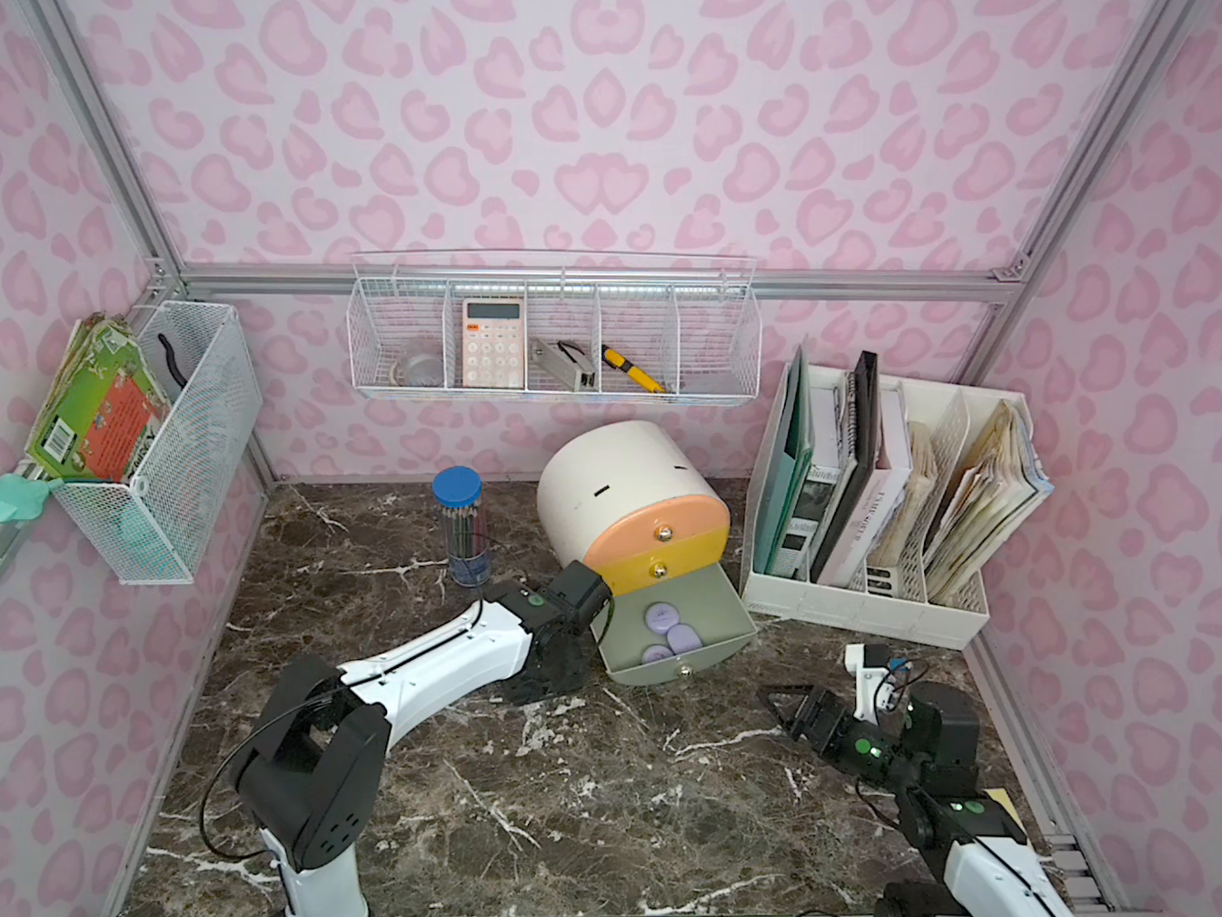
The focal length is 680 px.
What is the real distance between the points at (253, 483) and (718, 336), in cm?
84.6
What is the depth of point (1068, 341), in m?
0.915
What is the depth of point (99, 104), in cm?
78.6
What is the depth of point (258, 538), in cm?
118.5
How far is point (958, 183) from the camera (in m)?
0.889
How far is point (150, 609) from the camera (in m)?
0.949
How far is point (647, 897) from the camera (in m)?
0.799
